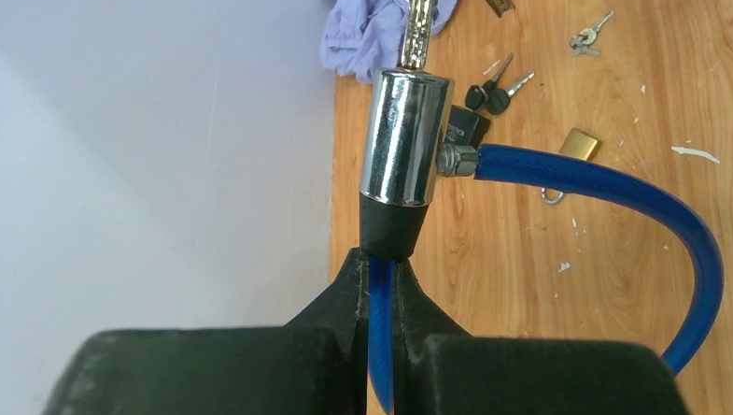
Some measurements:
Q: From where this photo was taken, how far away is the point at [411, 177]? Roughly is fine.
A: around 5in
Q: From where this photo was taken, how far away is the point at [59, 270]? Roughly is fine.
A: around 22in
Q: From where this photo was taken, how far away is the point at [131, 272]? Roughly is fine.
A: around 24in
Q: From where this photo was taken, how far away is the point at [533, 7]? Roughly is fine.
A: around 17in
